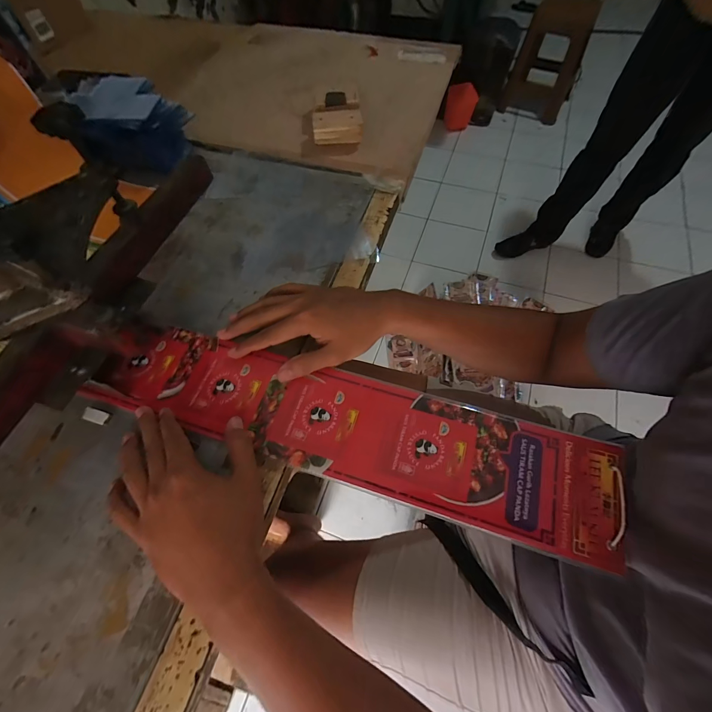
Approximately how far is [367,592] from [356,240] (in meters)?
0.49

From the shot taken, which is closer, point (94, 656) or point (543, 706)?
point (94, 656)

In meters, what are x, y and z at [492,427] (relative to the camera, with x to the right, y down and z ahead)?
(0.133, 0.070, 0.329)

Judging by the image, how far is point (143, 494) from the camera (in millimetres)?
280

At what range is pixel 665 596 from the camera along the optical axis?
9.05 inches

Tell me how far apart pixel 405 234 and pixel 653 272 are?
3.988ft

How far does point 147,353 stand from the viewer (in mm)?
382

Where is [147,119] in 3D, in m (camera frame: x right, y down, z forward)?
(-0.304, -0.345, 0.494)

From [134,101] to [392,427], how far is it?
1.994 ft

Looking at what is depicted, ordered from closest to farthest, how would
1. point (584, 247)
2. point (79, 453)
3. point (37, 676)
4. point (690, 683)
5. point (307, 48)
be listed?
point (690, 683) → point (37, 676) → point (79, 453) → point (307, 48) → point (584, 247)

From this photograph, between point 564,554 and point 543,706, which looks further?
point 543,706

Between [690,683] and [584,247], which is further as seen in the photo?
[584,247]

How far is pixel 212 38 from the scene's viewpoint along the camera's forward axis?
0.77 metres

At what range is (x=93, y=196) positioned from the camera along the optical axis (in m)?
0.30

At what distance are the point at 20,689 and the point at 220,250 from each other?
17.58 inches

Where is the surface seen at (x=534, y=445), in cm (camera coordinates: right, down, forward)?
(16.9, 8.5, 32.0)

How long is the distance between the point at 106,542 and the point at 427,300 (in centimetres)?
39.1

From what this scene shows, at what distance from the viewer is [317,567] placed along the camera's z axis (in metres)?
0.55

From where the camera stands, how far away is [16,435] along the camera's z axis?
344 millimetres

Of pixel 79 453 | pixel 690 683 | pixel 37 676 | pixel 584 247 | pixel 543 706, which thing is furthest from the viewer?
pixel 584 247

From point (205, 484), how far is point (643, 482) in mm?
360

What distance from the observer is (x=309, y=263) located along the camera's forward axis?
439 millimetres

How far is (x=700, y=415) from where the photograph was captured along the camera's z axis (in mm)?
244
